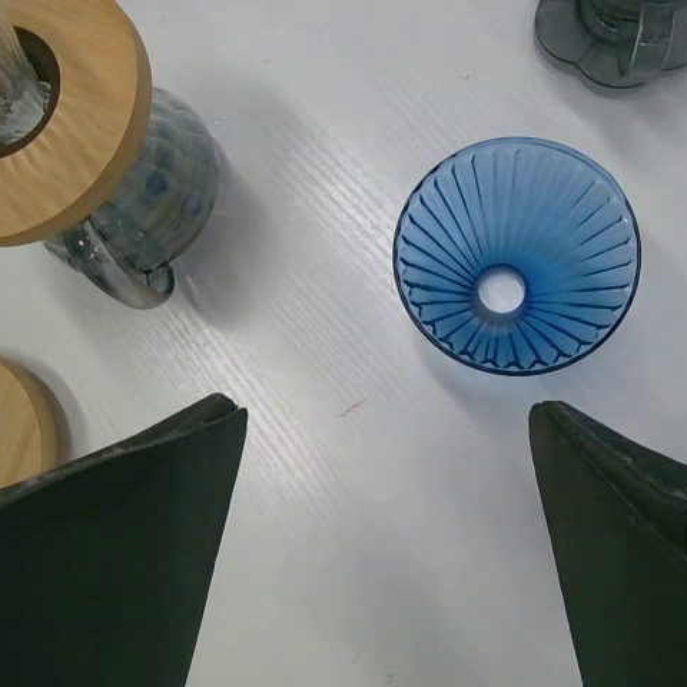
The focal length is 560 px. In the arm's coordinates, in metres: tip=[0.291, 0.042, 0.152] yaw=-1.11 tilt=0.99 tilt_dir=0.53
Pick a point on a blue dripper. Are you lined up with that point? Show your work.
Blue dripper: pixel (441, 258)
Spot straight below the gripper: (418, 407)
Offset right in the image ≈ 0.012 m
Offset up in the image ≈ 0.068 m
Image right, in the arm's axes = (cos(yaw), sin(yaw)) = (cos(-1.11), sin(-1.11)) = (0.445, -0.896)
Image up, in the arm's axes = (-sin(yaw), cos(yaw)) = (0.896, 0.445)
Move = offset right · image right + offset up · image up = 0.012 · (0.445, -0.896) + 0.068 · (0.896, 0.445) = (0.066, 0.020) m
Goal = tip + move = (0.291, 0.042) + (0.066, 0.020) = (0.357, 0.062) m
Length of the move = √(0.066² + 0.020²) = 0.069 m
Lined up (within 0.02 m)? 0.069 ≥ 0.02, so no
